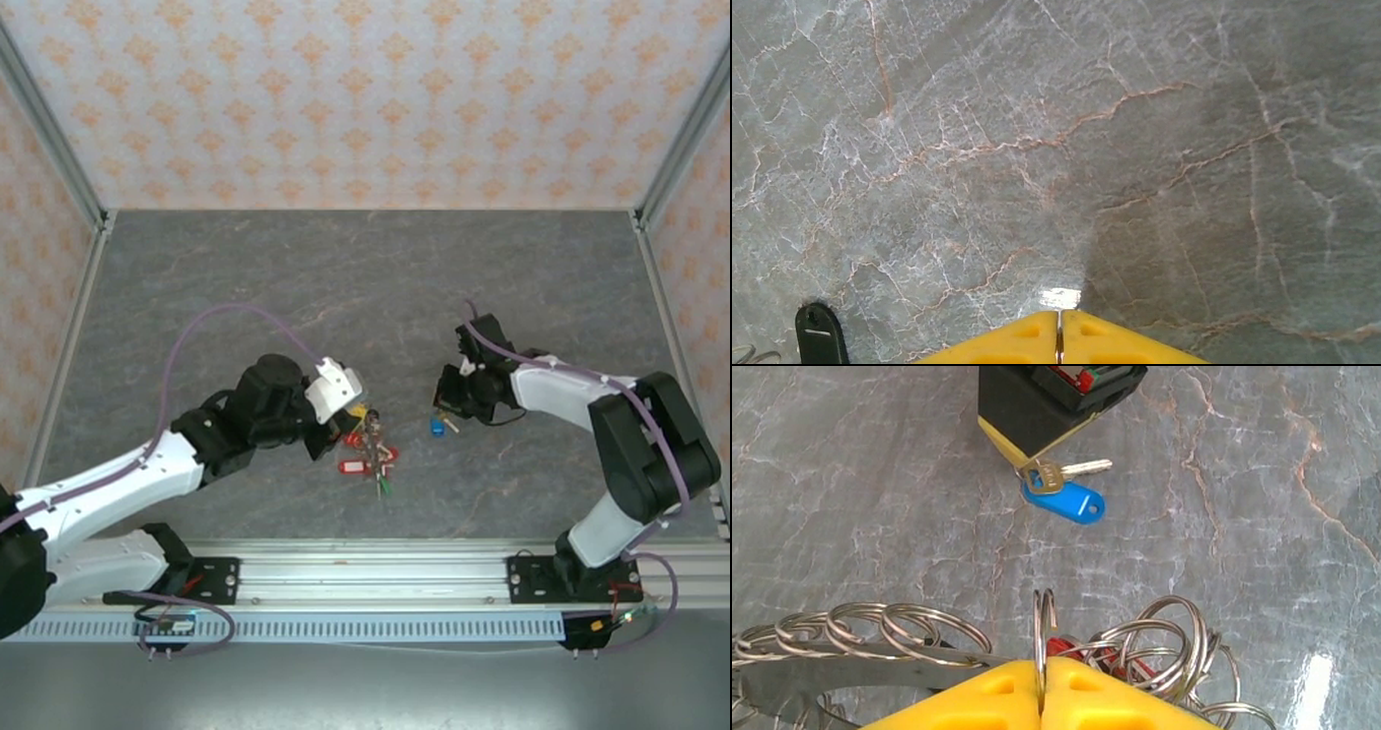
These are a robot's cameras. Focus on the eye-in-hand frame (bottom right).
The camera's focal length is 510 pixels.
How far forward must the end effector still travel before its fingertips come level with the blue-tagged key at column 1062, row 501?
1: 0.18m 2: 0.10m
1
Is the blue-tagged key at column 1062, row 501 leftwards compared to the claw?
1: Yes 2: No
2
